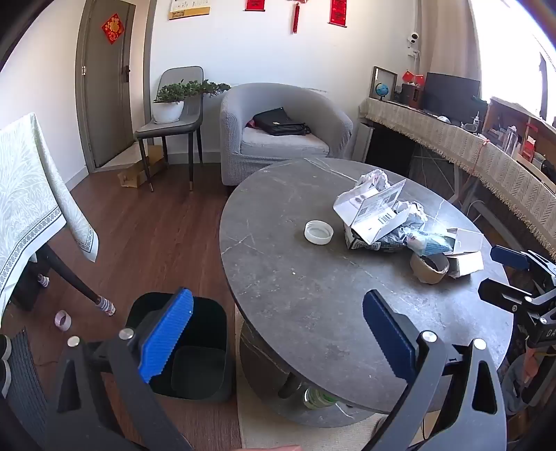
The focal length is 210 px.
<question>Is the white lid at (319, 232) out past 20 in from the camera? Return a boolean.</question>
<answer>false</answer>
<question>How far from the camera would you say the spot at pixel (300, 271) is?</question>
<answer>It's roughly 7.6 in from the lens.</answer>
<question>Estimate the depth separation of the spot at pixel (201, 192) relative to the spot at pixel (140, 354).</question>
<answer>The spot at pixel (201, 192) is 48.5 in farther back.</answer>
<question>please estimate depth for the spot at pixel (320, 236)</question>
<answer>Roughly 9.2 in from the viewpoint.</answer>
<question>Which is farther from the spot the photo was taken from, the spot at pixel (377, 78) or the spot at pixel (292, 172)?</question>
<answer>The spot at pixel (377, 78).</answer>
